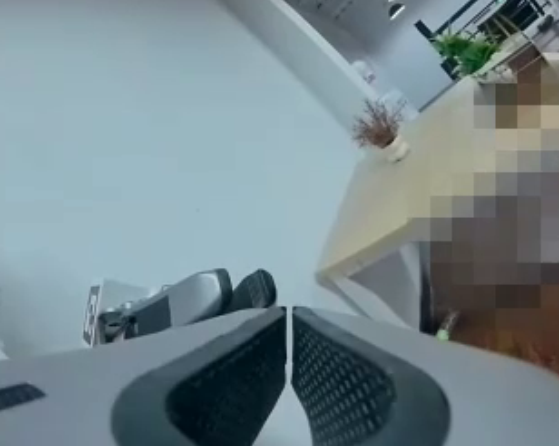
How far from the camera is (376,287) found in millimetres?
1079

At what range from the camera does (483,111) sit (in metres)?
0.70

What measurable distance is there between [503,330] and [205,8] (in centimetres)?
245.5

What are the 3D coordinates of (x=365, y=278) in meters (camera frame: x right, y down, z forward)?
(0.333, 0.222, 1.051)

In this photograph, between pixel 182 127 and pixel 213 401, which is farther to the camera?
pixel 182 127

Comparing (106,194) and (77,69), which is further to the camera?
(77,69)

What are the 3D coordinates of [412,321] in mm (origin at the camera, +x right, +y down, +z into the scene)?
(591, 462, 1156)

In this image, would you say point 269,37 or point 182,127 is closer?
point 182,127

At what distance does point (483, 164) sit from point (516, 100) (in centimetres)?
18.7

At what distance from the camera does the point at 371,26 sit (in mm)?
4835

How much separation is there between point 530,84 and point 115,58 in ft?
4.09

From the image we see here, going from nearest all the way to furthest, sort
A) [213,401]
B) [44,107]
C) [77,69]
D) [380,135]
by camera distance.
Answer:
[213,401] → [44,107] → [77,69] → [380,135]

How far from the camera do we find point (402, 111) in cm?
245.5

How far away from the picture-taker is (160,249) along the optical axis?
0.61 metres

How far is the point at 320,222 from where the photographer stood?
1101 mm

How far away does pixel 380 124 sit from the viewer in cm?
100.3

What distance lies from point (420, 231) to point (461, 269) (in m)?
0.95

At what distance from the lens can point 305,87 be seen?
6.174ft

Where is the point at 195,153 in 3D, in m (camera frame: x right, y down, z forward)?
(-0.271, -0.217, 0.834)

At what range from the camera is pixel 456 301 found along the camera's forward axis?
3.957 ft

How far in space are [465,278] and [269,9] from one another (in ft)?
7.42

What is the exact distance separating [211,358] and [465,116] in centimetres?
107.0

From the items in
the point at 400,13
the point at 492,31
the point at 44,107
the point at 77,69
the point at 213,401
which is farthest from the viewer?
the point at 400,13
